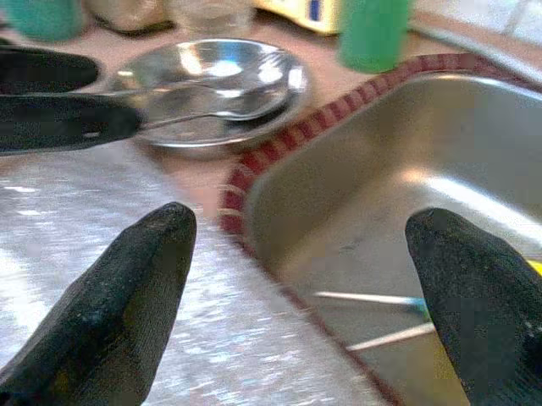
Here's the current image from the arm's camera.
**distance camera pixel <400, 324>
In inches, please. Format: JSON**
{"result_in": 12.6}

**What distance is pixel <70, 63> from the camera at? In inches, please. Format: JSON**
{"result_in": 6.5}

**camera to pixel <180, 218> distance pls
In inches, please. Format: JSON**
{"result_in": 3.5}

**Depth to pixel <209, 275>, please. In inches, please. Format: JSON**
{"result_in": 6.2}

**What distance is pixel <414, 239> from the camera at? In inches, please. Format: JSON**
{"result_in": 3.8}

